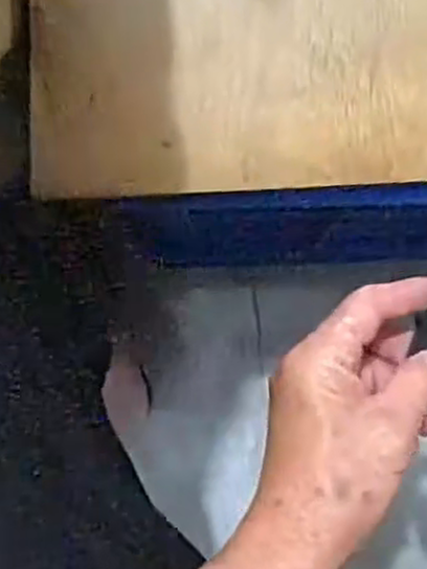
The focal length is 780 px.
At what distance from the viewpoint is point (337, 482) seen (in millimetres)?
304

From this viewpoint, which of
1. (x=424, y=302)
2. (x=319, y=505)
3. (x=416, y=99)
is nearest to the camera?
(x=319, y=505)

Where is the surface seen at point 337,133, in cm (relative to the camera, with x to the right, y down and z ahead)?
(6.6, -8.1, 40.9)

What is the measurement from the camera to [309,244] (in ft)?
1.443

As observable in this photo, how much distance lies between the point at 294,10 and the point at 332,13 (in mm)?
21

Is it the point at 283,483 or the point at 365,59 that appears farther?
the point at 365,59

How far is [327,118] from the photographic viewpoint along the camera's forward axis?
40.9cm

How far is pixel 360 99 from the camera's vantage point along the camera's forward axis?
410 millimetres

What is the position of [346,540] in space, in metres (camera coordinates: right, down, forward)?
(0.051, 0.097, 0.302)

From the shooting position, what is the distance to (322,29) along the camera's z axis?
412mm

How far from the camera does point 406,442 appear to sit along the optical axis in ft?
1.043

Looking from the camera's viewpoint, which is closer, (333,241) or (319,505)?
(319,505)

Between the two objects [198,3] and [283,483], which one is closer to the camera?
[283,483]

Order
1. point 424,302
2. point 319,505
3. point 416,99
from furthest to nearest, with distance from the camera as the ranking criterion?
1. point 416,99
2. point 424,302
3. point 319,505

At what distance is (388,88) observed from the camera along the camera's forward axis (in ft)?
1.345

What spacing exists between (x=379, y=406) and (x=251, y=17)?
220 millimetres

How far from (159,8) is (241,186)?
0.353ft

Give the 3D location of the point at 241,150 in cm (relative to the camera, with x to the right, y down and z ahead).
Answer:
(1.5, -7.1, 40.9)

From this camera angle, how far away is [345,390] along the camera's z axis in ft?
1.043

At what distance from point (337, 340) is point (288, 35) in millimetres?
180

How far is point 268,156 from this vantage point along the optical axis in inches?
16.08

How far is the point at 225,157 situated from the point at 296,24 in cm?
8.4

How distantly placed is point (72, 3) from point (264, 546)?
0.960ft
